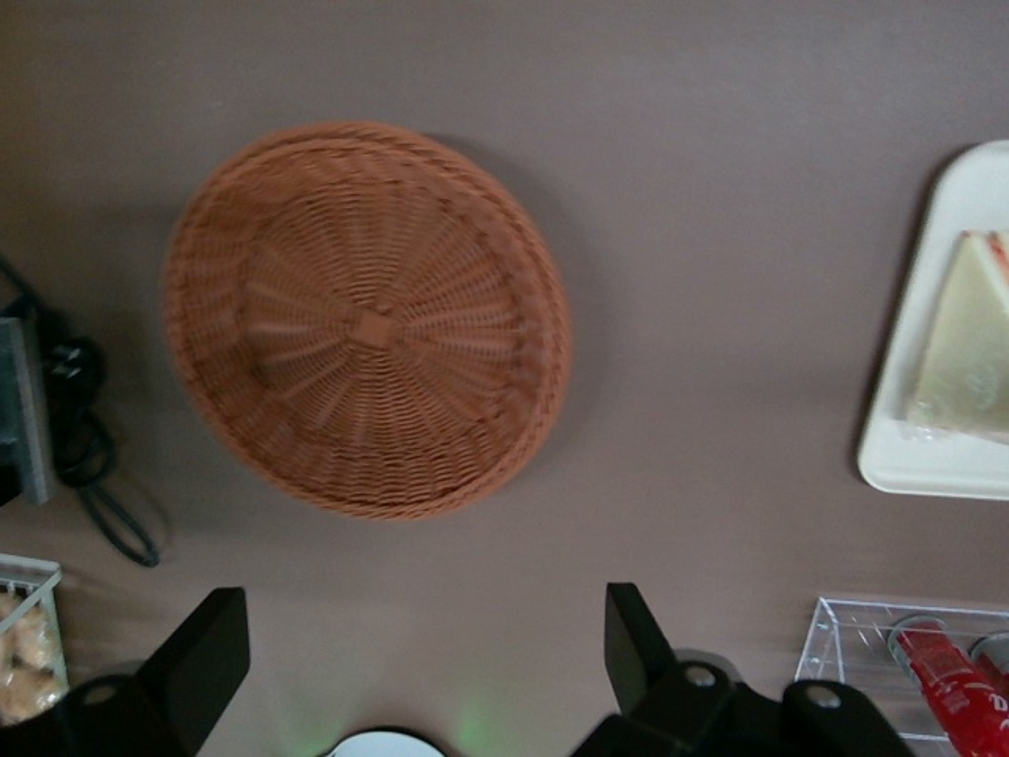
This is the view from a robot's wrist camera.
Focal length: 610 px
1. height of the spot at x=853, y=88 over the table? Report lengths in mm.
0
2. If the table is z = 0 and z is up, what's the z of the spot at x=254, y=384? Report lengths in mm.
19
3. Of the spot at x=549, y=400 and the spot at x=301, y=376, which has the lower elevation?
spot at x=301, y=376
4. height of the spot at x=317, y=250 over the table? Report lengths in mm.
16
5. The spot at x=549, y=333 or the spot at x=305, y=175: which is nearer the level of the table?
spot at x=305, y=175
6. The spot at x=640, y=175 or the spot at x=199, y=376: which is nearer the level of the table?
spot at x=640, y=175
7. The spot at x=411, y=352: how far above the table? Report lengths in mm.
18
